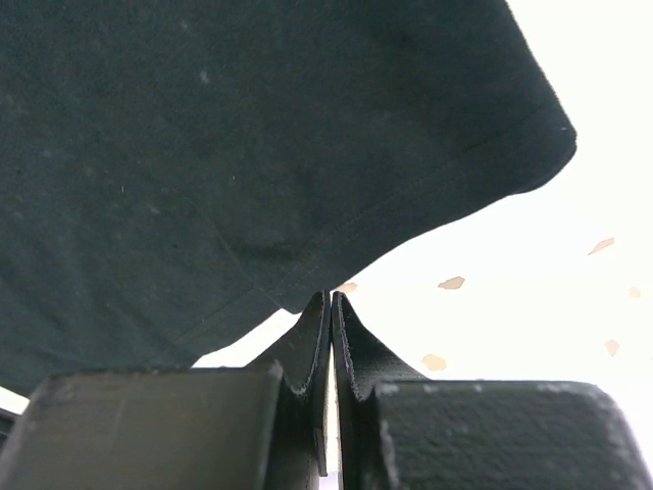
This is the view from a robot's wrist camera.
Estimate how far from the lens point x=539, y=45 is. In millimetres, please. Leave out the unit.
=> 115
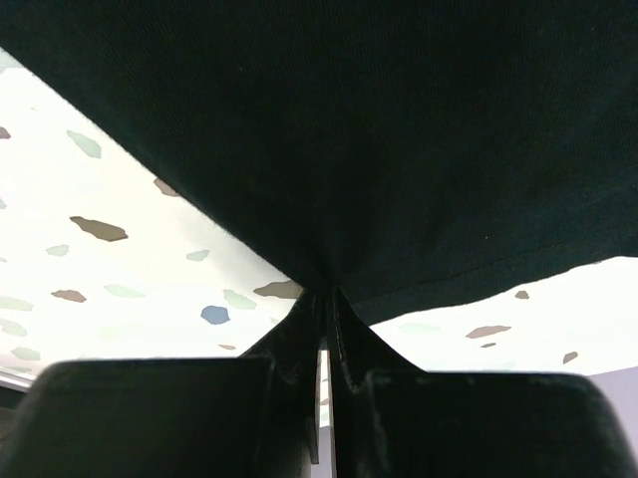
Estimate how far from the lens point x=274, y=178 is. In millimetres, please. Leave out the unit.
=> 104
